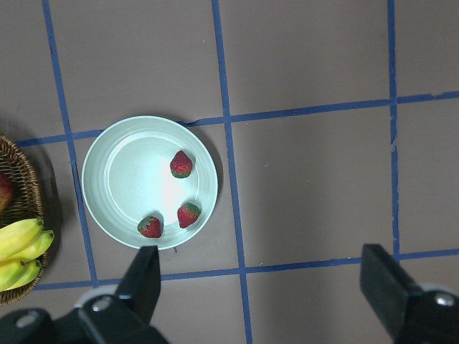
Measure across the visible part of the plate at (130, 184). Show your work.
Actual size ≈ 19.7 cm
Edge pixels: (81, 178), (218, 186)
Size in the image = √((218 − 81)² + (186 − 178)²) = 137 px
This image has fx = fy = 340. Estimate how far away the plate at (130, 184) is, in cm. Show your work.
Depth = focal length × actual size ÷ size in the image = 340 × 19.7 ÷ 137 = 48.9 cm
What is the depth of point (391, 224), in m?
0.506
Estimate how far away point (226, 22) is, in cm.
46.6
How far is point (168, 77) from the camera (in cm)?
48.1
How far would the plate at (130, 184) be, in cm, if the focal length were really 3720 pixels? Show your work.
Depth = focal length × actual size ÷ size in the image = 3720 × 19.7 ÷ 137 = 534.9 cm
